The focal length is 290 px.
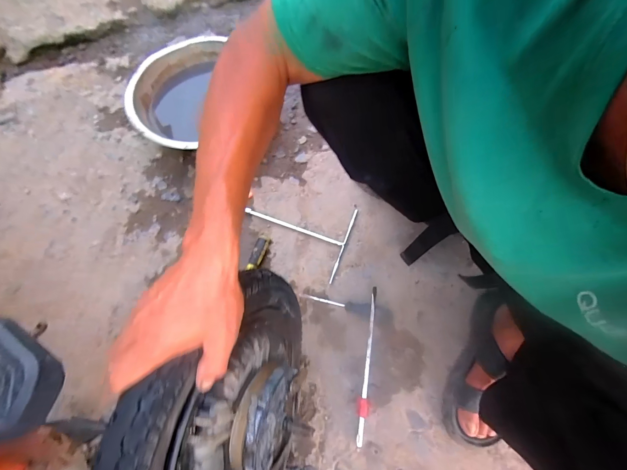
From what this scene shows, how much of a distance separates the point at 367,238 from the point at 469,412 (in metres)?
0.37

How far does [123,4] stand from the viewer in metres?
1.07

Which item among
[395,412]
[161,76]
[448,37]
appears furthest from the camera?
[161,76]

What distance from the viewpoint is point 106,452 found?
0.23m

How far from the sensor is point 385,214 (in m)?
0.69

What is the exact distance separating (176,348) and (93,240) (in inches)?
23.42

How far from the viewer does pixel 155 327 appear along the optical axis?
9.60 inches

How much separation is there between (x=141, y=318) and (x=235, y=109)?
0.686 ft

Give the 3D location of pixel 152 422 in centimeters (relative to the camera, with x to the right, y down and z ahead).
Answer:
(-13.0, 15.2, 23.2)

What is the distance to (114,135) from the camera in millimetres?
806

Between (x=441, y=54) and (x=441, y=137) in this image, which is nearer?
(x=441, y=54)

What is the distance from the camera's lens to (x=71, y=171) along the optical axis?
0.77 m

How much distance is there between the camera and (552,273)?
0.23 metres

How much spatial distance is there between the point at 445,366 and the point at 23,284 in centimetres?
92.9

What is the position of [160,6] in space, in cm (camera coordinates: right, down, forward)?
(-54.2, -81.1, 101.6)

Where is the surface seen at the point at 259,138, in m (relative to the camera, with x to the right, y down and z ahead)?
(-0.055, -0.099, 0.295)

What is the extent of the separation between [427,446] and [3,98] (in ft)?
4.75

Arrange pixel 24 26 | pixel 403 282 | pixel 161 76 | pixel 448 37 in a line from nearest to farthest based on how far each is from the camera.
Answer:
pixel 448 37, pixel 403 282, pixel 161 76, pixel 24 26

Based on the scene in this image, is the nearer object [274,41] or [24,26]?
[274,41]

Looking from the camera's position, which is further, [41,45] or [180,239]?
[41,45]

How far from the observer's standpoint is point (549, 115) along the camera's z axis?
191 millimetres

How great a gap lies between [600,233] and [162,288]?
0.34 m

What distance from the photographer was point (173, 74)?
0.83 meters
